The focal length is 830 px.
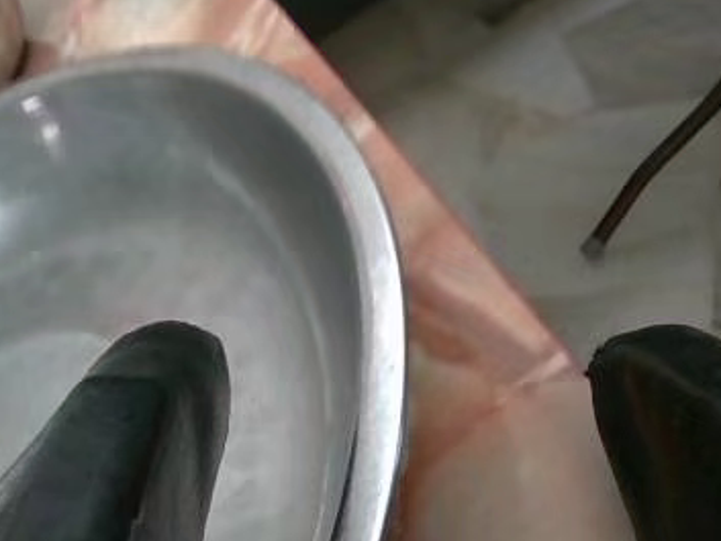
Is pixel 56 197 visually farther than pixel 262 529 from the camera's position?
Yes

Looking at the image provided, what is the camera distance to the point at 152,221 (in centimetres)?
16.7

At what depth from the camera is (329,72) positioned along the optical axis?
18.5 centimetres

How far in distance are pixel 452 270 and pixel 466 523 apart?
43mm

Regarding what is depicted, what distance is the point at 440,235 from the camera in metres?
0.138

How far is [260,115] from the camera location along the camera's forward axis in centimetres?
13.7

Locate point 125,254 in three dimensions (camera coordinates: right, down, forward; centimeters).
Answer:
(-4.8, -0.3, 16.9)

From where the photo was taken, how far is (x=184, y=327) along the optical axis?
10.2 centimetres

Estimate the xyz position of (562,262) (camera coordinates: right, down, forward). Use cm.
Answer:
(23.6, -0.8, 97.3)

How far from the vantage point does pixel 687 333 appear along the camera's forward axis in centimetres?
9.5

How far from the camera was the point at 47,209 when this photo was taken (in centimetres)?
18.0

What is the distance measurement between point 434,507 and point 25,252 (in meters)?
0.117

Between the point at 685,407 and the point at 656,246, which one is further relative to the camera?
the point at 656,246

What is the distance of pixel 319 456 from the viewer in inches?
4.70

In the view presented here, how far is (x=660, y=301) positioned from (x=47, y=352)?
804mm

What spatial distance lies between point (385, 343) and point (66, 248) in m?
0.107

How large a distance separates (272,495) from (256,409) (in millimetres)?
16

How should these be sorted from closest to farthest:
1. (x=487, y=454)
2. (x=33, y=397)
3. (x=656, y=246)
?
(x=487, y=454), (x=33, y=397), (x=656, y=246)

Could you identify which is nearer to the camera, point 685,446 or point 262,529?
point 685,446

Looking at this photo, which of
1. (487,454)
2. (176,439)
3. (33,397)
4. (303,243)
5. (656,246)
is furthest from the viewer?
(656,246)

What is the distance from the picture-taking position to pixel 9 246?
18.3 cm

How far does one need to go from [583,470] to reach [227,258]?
78mm

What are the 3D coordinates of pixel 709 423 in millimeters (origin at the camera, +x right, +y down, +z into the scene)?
(31, 14, 74)
